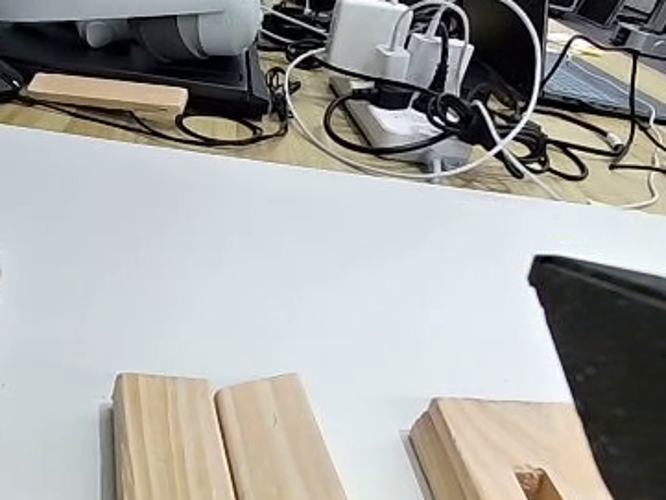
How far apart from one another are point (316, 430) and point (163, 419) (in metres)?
0.056

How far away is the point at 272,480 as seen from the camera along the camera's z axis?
7.19 inches

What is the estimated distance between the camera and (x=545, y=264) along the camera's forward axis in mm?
94

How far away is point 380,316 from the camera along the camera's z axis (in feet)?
0.995

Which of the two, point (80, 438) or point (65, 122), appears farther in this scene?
point (65, 122)

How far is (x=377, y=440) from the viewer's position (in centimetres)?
23.4

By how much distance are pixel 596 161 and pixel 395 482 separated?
0.519m

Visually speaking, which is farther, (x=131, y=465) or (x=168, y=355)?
(x=168, y=355)

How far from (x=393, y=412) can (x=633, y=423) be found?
184 millimetres

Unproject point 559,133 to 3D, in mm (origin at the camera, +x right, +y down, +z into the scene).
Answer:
(259, -134, 683)

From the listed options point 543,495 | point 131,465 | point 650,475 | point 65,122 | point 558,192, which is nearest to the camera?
point 650,475

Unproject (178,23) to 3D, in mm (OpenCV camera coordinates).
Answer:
(-133, -194, 465)

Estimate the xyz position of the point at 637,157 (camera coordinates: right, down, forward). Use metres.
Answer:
(0.334, -0.102, 0.668)

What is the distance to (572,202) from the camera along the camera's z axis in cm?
52.2

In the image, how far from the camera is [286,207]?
0.376 m

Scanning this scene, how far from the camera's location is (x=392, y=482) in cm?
21.9

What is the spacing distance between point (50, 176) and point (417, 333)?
244mm

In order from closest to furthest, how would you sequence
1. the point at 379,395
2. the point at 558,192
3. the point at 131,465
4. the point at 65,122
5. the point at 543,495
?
the point at 131,465, the point at 543,495, the point at 379,395, the point at 65,122, the point at 558,192

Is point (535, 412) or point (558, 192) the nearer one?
point (535, 412)

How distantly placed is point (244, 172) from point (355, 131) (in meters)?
0.175

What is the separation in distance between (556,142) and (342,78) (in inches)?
9.37

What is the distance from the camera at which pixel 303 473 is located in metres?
0.188

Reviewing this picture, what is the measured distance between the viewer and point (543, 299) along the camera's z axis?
95 millimetres
